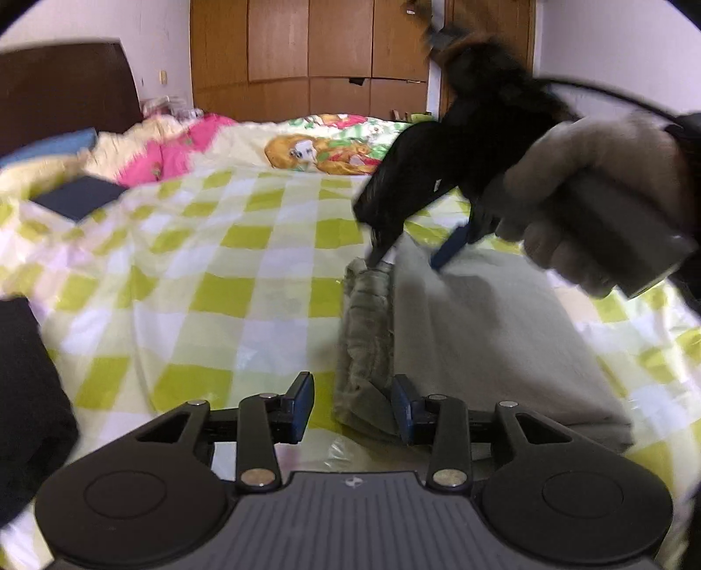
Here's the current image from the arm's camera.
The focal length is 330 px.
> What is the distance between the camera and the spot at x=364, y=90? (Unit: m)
1.874
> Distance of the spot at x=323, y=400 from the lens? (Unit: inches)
8.3
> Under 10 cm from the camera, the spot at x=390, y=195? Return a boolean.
false
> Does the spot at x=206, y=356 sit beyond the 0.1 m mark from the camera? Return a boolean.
true
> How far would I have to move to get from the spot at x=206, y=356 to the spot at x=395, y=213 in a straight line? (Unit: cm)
17.3
